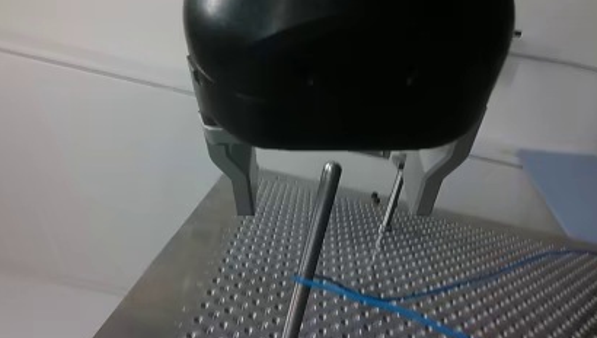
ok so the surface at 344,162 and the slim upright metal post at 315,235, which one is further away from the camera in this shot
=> the surface at 344,162
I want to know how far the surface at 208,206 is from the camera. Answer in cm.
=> roughly 56.0 centimeters
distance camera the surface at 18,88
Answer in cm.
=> roughly 122.0 centimeters
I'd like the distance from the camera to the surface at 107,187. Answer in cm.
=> roughly 129.0 centimeters
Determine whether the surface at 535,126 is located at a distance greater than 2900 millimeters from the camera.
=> no
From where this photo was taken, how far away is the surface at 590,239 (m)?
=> roughly 0.878 meters
